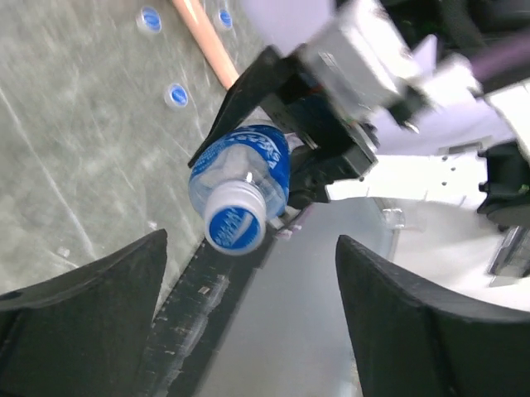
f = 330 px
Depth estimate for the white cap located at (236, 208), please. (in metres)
approx. 0.151 m

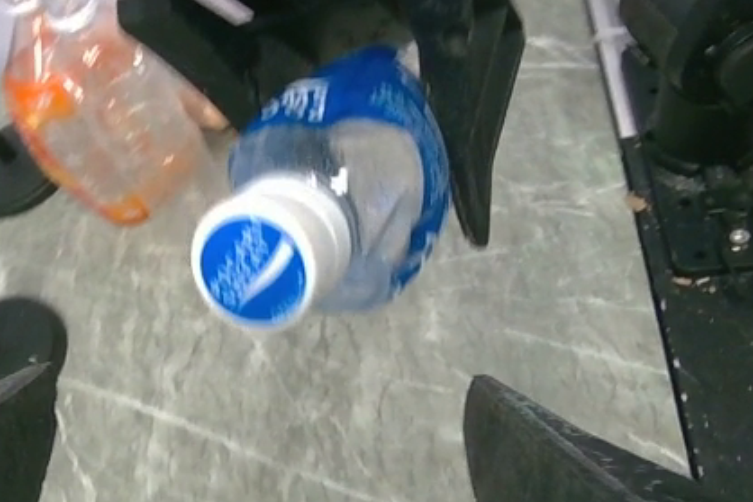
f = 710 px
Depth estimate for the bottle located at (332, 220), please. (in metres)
approx. 0.155 m

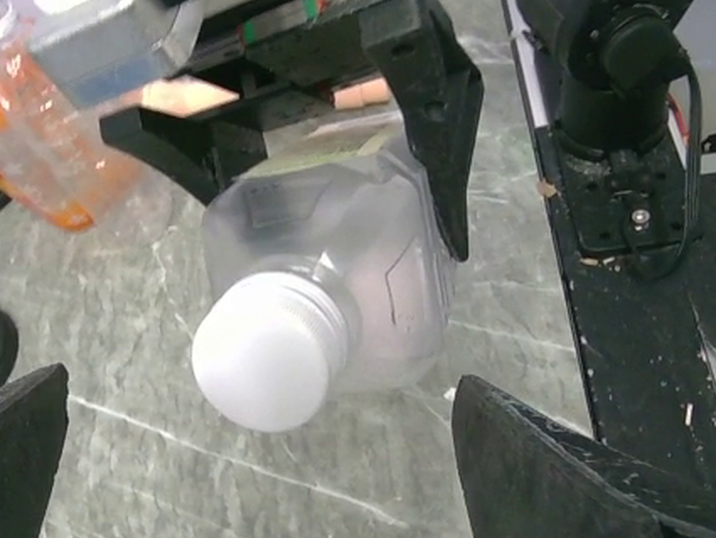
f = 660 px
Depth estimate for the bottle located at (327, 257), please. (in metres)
approx. 0.191 m

